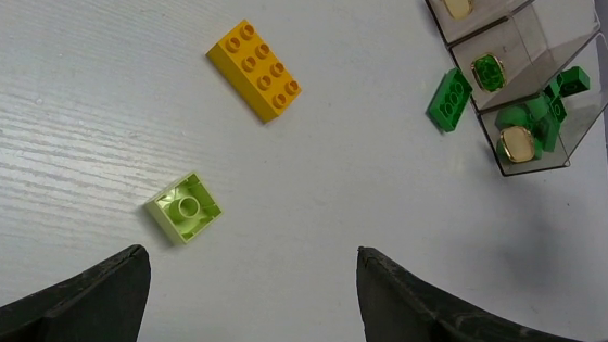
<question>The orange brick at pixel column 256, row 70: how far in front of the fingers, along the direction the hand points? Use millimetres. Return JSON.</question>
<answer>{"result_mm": 175}</answer>
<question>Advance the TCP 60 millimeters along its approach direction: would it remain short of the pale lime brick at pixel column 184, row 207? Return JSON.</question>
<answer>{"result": true}</answer>
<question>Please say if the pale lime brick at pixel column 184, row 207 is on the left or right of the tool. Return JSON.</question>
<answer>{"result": "left"}</answer>
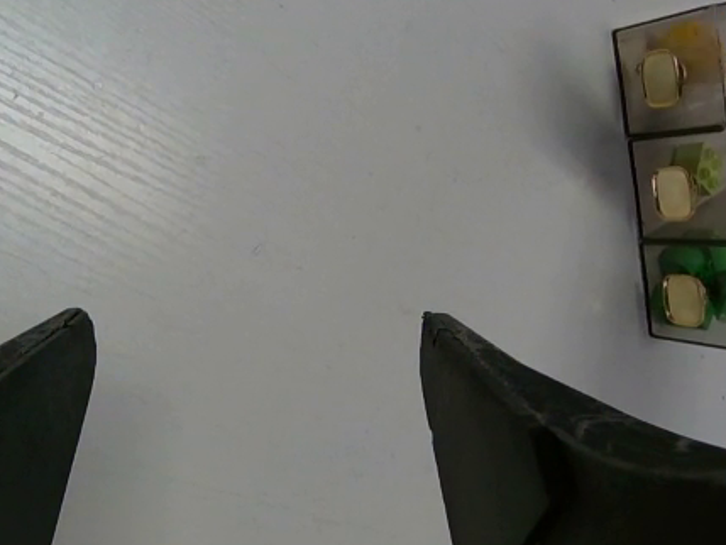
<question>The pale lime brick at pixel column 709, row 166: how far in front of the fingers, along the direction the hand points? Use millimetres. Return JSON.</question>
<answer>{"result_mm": 246}</answer>
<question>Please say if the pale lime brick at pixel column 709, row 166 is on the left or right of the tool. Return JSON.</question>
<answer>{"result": "right"}</answer>
